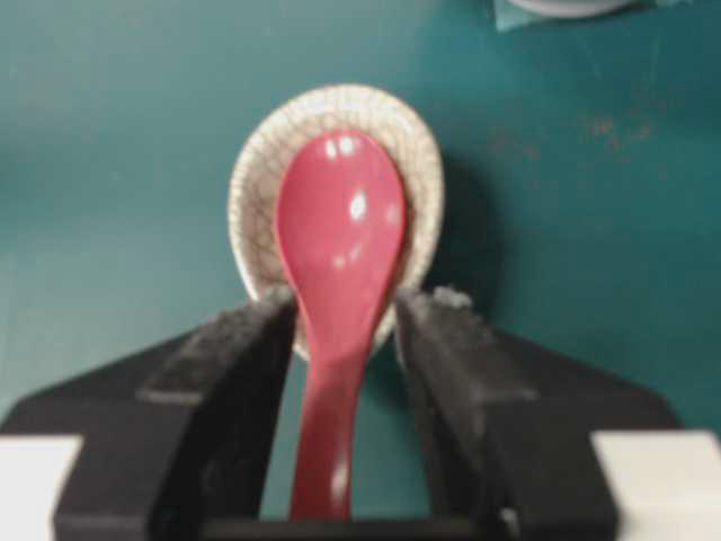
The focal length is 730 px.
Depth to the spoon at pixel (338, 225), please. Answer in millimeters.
Approx. 209 mm.
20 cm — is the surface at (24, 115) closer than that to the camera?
No.
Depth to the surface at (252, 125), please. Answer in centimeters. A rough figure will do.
Approx. 26 cm.
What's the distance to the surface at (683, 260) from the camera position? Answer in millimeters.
Approx. 206 mm.
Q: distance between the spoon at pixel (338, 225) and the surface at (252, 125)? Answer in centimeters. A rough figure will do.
Approx. 7 cm.
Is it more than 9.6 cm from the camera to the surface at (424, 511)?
Yes.
